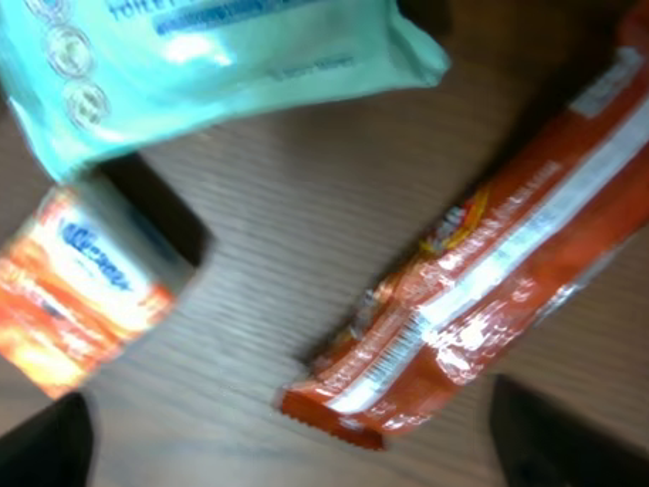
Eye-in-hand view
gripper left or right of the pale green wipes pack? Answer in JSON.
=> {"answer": "right"}
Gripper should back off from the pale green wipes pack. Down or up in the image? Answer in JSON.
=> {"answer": "down"}
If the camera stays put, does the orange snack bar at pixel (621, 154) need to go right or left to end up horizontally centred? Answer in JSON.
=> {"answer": "left"}
